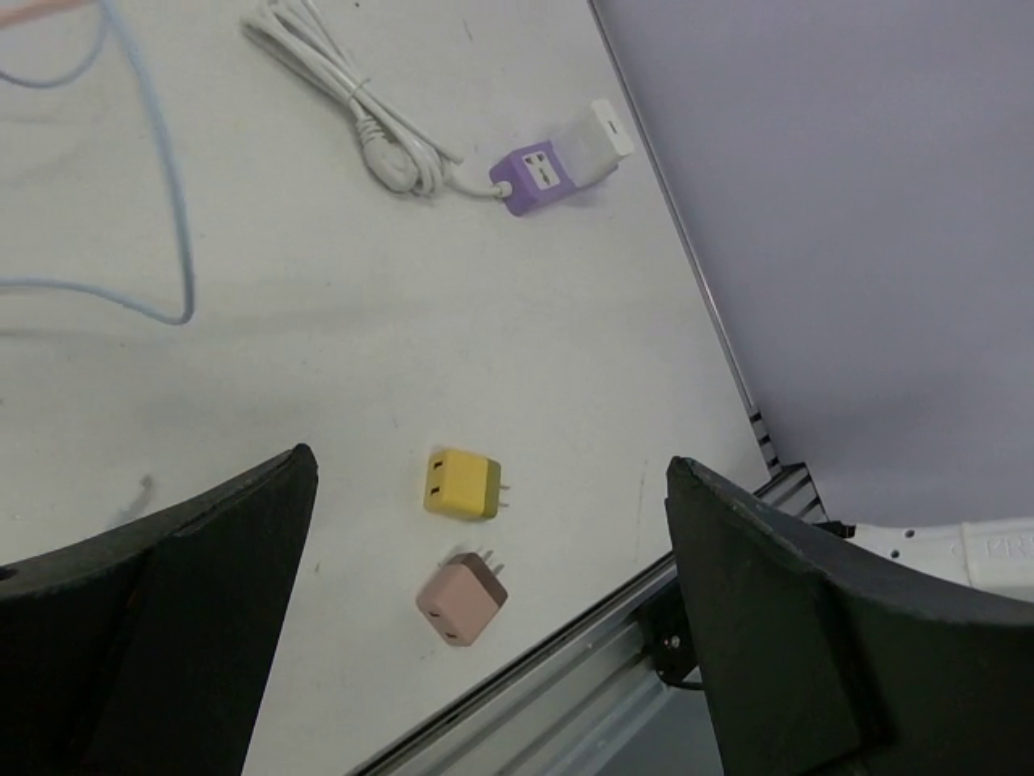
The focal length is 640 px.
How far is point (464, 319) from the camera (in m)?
0.498
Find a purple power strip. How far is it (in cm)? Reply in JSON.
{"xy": [533, 168], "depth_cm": 56.1}
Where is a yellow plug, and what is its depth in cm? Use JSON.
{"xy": [464, 480], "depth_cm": 42.3}
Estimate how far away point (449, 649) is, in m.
0.408
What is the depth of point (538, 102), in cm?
64.9
